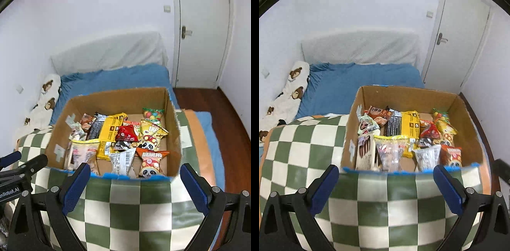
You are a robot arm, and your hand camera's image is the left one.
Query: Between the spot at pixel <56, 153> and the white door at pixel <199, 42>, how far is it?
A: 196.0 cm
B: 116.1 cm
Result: A
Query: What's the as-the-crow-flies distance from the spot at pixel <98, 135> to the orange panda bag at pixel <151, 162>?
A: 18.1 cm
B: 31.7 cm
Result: A
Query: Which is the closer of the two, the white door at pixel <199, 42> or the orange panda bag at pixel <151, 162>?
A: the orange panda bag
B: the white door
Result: A
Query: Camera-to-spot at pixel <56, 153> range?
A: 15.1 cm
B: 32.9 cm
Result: B
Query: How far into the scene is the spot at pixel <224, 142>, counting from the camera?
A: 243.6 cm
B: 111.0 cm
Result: B
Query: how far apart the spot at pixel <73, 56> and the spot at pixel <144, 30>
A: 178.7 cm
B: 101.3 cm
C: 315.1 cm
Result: B
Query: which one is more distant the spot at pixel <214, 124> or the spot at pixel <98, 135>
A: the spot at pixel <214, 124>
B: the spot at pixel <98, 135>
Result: A
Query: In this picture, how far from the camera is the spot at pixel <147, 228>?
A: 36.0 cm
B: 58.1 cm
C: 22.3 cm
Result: C
